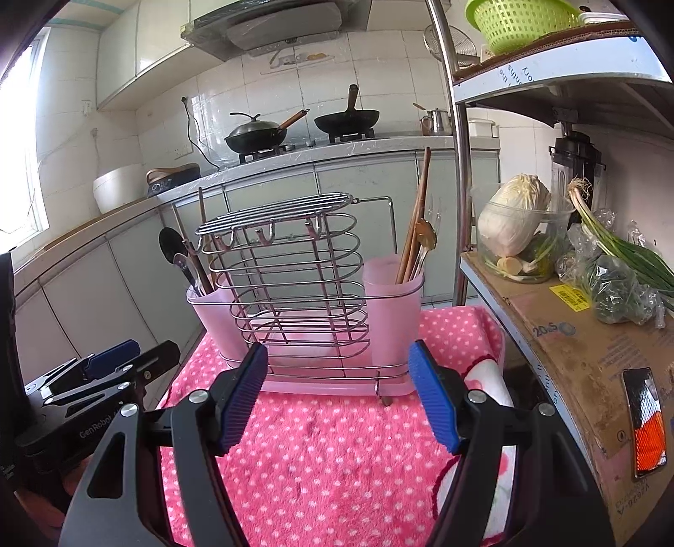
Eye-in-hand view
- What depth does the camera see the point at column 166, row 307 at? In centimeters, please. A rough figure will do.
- 101 centimeters.
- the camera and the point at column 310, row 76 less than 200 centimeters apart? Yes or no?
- Yes.
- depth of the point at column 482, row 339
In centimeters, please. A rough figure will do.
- 33 centimeters.
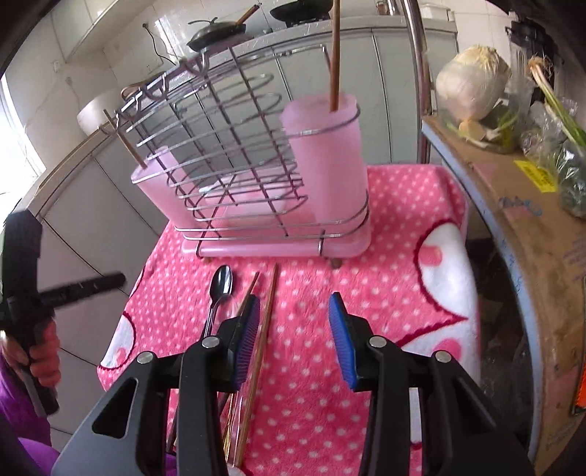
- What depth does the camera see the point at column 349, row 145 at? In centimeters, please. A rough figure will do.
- 15 centimeters.
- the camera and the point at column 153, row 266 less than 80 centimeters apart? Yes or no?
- Yes.
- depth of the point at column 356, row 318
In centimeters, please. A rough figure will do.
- 10 centimeters.
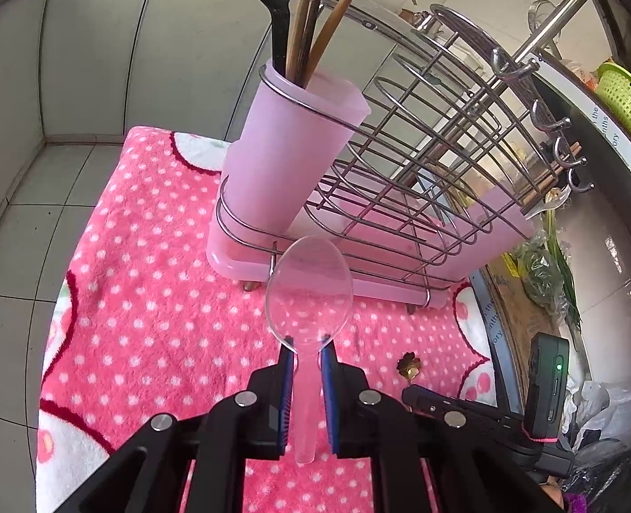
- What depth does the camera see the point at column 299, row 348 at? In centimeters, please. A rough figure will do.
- 12 centimeters.
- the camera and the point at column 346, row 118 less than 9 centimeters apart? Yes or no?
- No.
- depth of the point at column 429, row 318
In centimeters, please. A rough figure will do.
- 32 centimeters.
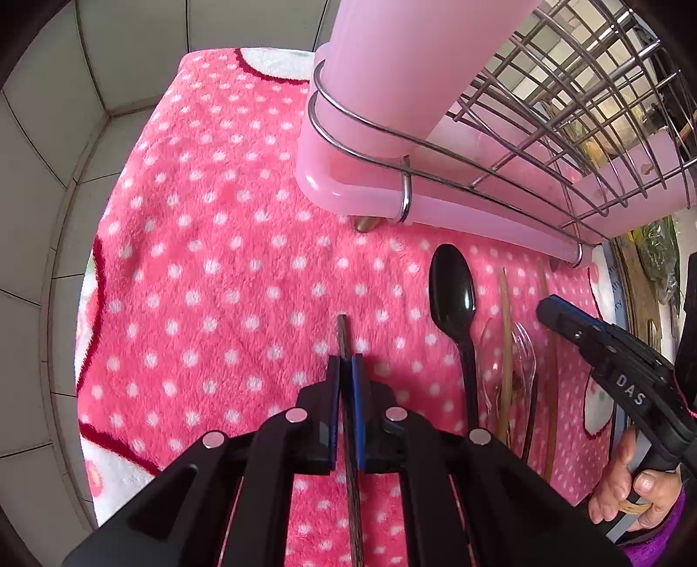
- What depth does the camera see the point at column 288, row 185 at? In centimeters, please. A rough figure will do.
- 14 centimeters.
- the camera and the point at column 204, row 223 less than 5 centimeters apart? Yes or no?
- No.
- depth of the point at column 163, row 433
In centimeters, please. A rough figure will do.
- 9 centimeters.
